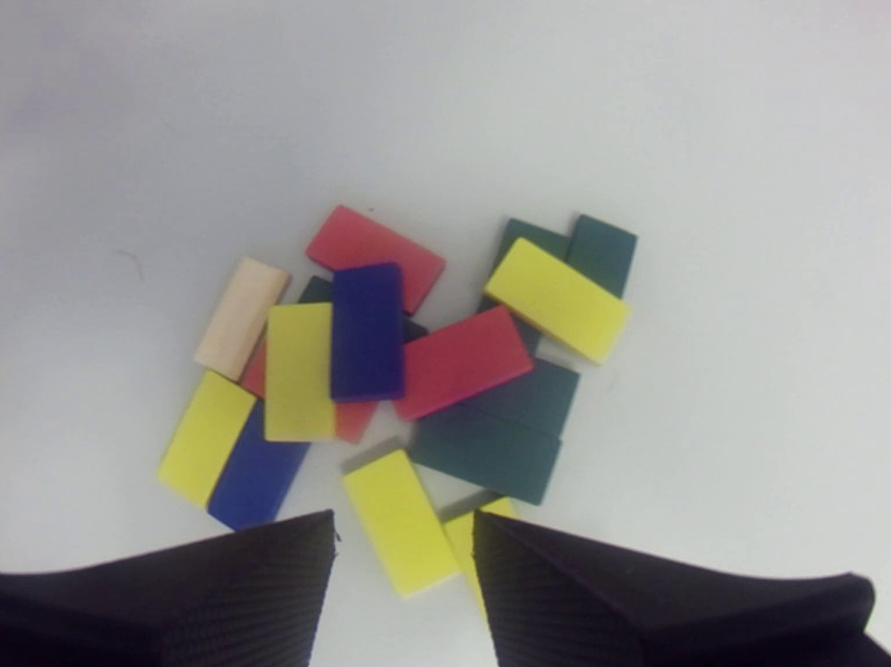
**Question:** What is the longest measurement of the yellow brick at x=537, y=285?
**Answer:** Estimated 0.042 metres.

**Question:** Estimate the camera's range to the yellow brick at x=537, y=285.
**Answer:** 0.155 metres from the camera.

